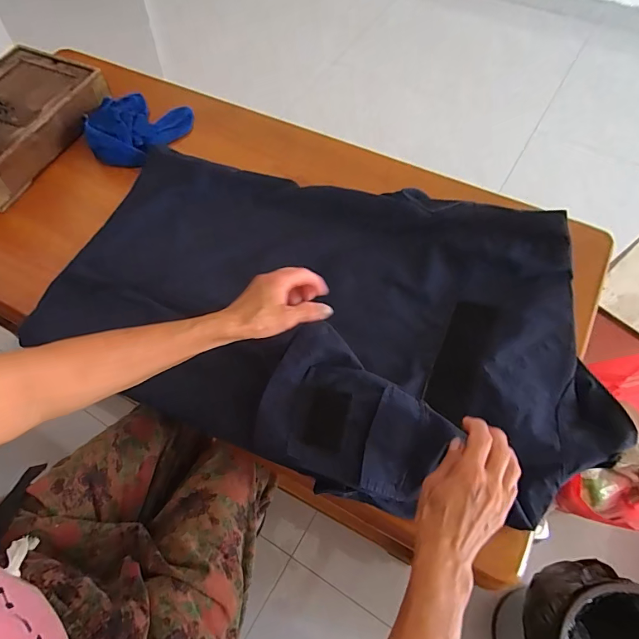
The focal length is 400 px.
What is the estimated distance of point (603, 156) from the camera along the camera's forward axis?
1378 millimetres

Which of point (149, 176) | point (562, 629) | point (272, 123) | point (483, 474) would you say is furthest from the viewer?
point (272, 123)

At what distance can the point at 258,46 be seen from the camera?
196.8 cm

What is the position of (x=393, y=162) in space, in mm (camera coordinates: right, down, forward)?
(122, -268, 755)

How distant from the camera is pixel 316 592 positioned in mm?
977

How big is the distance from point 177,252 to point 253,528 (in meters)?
0.420

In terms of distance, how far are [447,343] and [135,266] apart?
0.467 metres

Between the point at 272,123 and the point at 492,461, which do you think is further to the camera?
the point at 272,123

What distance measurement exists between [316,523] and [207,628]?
37.78 inches

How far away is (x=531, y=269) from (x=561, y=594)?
0.497 meters

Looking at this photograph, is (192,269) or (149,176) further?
(149,176)

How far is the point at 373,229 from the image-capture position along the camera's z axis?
63.3cm

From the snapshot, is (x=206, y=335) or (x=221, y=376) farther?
(x=221, y=376)

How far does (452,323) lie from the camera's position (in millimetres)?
565

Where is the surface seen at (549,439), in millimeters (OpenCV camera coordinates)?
(259, 141, 478)

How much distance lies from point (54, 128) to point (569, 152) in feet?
4.659

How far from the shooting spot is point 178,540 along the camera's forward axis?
42.5 cm

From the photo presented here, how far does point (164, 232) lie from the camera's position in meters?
0.634

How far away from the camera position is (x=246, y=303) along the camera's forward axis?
1.363ft

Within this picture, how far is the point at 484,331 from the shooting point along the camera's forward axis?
54.9 cm

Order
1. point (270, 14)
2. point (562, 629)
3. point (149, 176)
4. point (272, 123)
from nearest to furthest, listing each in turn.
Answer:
point (562, 629) → point (149, 176) → point (272, 123) → point (270, 14)

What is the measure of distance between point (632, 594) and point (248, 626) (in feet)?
2.185

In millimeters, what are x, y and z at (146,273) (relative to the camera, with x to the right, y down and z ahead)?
(-265, -68, 590)
